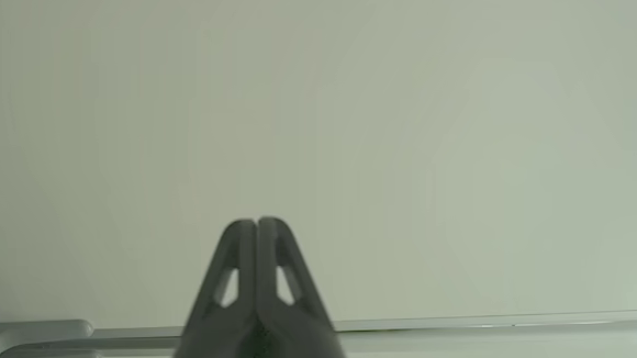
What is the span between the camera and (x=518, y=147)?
0.772 metres

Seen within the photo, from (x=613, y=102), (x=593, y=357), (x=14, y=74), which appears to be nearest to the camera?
(x=14, y=74)

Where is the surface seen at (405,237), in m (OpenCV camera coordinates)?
(0.134, 0.091, 0.839)

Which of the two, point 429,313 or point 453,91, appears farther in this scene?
point 429,313

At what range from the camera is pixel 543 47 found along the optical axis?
0.701 m

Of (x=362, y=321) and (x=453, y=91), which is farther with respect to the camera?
(x=362, y=321)

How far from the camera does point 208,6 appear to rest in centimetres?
63.3

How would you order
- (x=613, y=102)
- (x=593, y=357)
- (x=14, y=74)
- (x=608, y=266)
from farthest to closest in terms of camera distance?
(x=593, y=357), (x=608, y=266), (x=613, y=102), (x=14, y=74)

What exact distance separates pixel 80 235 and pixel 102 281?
0.095 metres

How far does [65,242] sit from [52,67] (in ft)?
0.921

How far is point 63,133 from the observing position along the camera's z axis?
27.42 inches

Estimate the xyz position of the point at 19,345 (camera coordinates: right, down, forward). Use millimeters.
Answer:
(-539, 300, 910)

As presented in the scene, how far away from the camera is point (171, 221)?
78.7 cm

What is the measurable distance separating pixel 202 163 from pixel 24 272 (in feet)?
1.183

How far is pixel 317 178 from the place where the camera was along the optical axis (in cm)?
77.1

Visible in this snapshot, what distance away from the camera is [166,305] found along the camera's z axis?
87.4cm

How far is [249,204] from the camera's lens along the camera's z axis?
0.781 metres

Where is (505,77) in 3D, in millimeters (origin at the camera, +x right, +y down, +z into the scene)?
(240, -131, 717)

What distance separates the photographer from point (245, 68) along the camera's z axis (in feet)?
2.225

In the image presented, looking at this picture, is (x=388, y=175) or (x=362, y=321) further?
(x=362, y=321)

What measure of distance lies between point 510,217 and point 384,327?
0.283 m

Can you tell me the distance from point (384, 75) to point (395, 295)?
38.5 cm

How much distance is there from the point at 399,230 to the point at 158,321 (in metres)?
0.433
